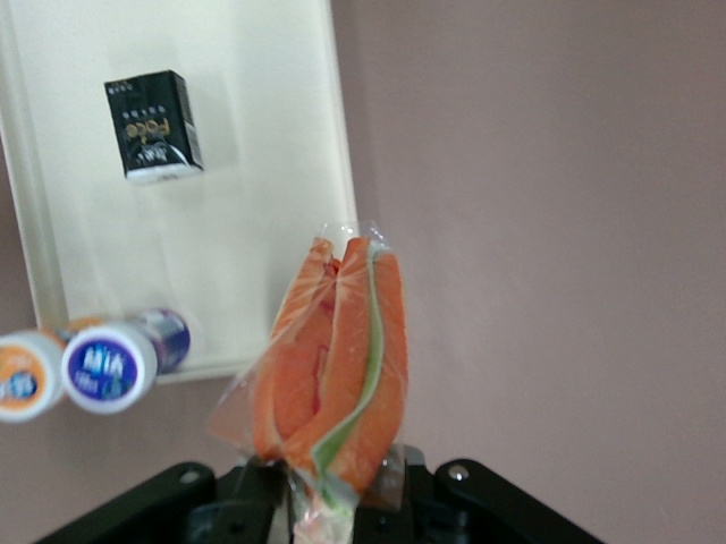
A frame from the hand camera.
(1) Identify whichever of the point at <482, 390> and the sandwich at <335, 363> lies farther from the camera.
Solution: the point at <482, 390>
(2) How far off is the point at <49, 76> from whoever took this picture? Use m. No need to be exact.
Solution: ~0.34 m
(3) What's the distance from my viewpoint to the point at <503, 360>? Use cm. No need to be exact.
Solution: ~36 cm
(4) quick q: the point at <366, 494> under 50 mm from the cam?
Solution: no
